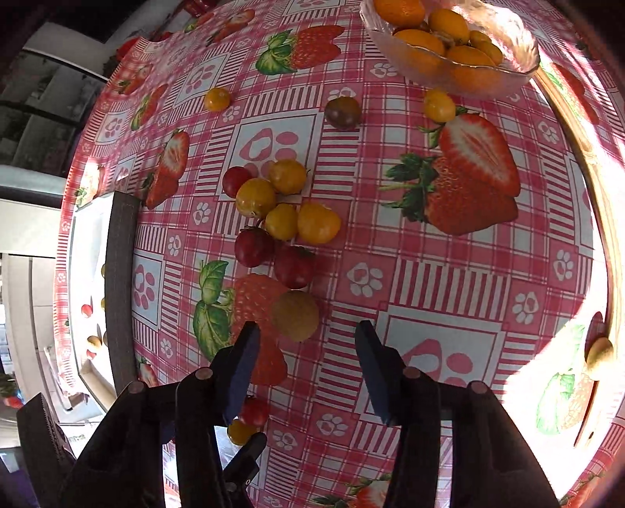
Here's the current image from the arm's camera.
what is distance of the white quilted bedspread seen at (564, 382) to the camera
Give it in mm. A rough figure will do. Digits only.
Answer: white quilted bedspread not found
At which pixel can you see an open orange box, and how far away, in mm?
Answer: not in the image
Guess how far the dull yellow-green fruit seen at (295, 315) is from the lens. Give it in mm. A rough figure will do. Digits only.
Answer: 118
Can you see the dark tomato?
Answer: yep
The point at (232, 236) nearer to the lens than the point at (451, 321)?
Answer: nope
